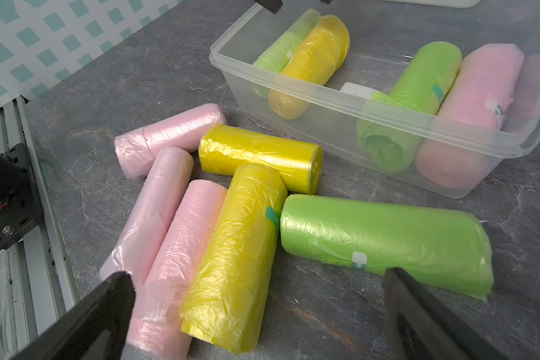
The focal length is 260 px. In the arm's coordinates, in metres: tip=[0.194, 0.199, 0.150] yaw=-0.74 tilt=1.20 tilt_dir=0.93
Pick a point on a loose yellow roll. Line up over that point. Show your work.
Loose yellow roll: pixel (235, 256)
Spot straight below the gripper: (301, 344)
Error right in the image ~ -0.040 m
Error up in the image ~ 0.048 m
Image right, in the arm's axes = (cos(yaw), sin(yaw)) = (cos(-0.74), sin(-0.74)) = (0.738, -0.674)
Image up, in the arm's axes = (-sin(yaw), cos(yaw)) = (0.674, 0.738)
Move = error right * image right + error up * image up = -0.040 * (0.738, -0.674) + 0.048 * (0.674, 0.738) = (0.003, 0.062) m
Goal = tip + move = (0.194, 0.199) + (0.003, 0.062) = (0.197, 0.261) m
Distance to move = sqrt(0.003**2 + 0.062**2) = 0.062 m
Lined up to begin with (within 0.02 m)? 0.062 >= 0.02, so no
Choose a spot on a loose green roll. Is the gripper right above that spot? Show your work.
Loose green roll: pixel (383, 236)
Spot straight below the gripper: (301, 344)
Error right in the image ~ 0.072 m
Error up in the image ~ 0.056 m
Image right, in the arm's axes = (cos(yaw), sin(yaw)) = (cos(-0.74), sin(-0.74)) = (0.738, -0.674)
Image up, in the arm's axes = (-sin(yaw), cos(yaw)) = (0.674, 0.738)
Move = error right * image right + error up * image up = 0.072 * (0.738, -0.674) + 0.056 * (0.674, 0.738) = (0.091, -0.007) m
Goal = tip + move = (0.194, 0.199) + (0.091, -0.007) = (0.285, 0.192) m
Distance to move = sqrt(0.091**2 + (-0.007)**2) = 0.091 m
Lined up (within 0.02 m)? 0.091 >= 0.02, so no
